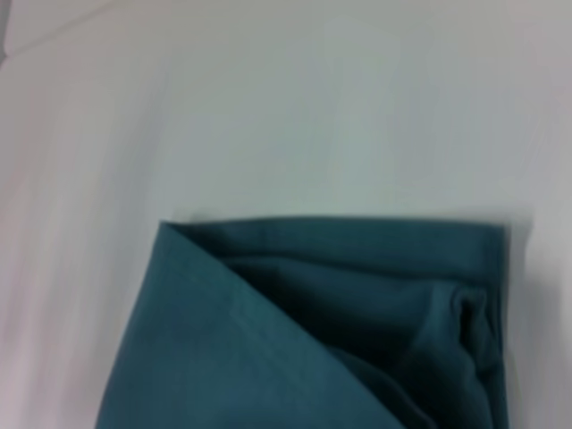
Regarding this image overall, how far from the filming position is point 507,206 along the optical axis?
24.5 centimetres

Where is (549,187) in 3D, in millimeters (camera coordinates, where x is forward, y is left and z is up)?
(235, -111, 13)

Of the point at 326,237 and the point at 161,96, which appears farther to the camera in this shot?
the point at 161,96

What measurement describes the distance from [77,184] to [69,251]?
66 mm

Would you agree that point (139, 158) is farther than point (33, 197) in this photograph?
No

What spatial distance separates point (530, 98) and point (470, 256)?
0.076 meters

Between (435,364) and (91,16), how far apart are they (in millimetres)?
521

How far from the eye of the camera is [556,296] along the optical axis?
0.224 metres

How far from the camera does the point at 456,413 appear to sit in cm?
22.2

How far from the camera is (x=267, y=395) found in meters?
0.268

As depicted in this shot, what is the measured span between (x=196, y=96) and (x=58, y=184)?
222mm

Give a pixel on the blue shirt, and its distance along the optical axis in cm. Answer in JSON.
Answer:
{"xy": [313, 331], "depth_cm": 28.0}

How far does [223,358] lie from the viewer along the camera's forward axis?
0.970ft

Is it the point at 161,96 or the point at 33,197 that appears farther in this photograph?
the point at 33,197

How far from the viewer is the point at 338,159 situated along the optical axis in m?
0.317

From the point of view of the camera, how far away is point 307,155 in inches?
13.15

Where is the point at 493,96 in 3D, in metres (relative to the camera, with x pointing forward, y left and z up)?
(0.260, -0.096, 0.058)

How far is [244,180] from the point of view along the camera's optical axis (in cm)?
36.9
